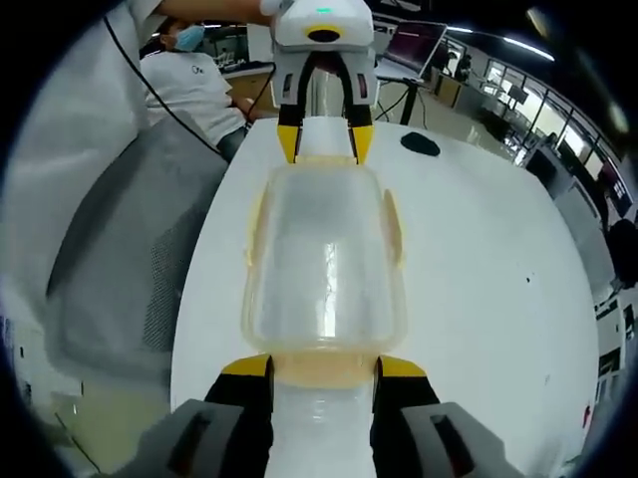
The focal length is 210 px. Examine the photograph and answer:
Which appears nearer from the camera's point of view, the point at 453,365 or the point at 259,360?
the point at 259,360

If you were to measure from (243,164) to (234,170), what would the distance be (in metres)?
0.023

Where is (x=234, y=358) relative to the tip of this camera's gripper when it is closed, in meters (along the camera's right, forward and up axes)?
(-0.108, 0.077, -0.063)

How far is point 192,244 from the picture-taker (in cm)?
30.7

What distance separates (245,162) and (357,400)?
0.438 m

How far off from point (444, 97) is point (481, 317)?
5.151 m

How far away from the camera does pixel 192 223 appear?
1.022 ft

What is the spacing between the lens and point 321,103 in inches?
66.30

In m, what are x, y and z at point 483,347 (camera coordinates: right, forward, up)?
(0.232, 0.208, -0.132)

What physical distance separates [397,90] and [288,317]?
3.903 m

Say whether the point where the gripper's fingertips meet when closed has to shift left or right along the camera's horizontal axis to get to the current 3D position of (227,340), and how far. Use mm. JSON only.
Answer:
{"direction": "left", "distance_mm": 119}

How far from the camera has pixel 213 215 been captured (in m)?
0.306

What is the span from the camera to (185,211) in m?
0.301

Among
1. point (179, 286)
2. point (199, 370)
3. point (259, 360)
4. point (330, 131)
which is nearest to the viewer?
point (259, 360)

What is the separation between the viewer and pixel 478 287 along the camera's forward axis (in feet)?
0.834

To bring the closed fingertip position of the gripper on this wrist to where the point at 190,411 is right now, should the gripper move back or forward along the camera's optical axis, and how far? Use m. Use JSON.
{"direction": "back", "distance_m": 0.082}

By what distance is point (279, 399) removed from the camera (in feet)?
0.603

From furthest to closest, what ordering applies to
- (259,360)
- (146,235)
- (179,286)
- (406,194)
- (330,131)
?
1. (330,131)
2. (406,194)
3. (179,286)
4. (146,235)
5. (259,360)

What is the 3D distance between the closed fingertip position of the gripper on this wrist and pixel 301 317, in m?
0.052

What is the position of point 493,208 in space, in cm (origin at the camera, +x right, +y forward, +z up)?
(39.6, 34.8, 10.4)

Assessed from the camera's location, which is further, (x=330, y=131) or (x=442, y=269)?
(x=330, y=131)

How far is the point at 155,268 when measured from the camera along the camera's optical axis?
9.38 inches

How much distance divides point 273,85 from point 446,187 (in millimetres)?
372

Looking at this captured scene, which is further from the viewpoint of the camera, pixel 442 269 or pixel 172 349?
pixel 442 269

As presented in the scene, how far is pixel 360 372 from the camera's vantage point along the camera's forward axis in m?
0.108

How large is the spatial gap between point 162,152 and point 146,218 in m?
0.116

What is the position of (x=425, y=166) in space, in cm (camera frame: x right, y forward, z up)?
(23.2, 39.3, 19.4)
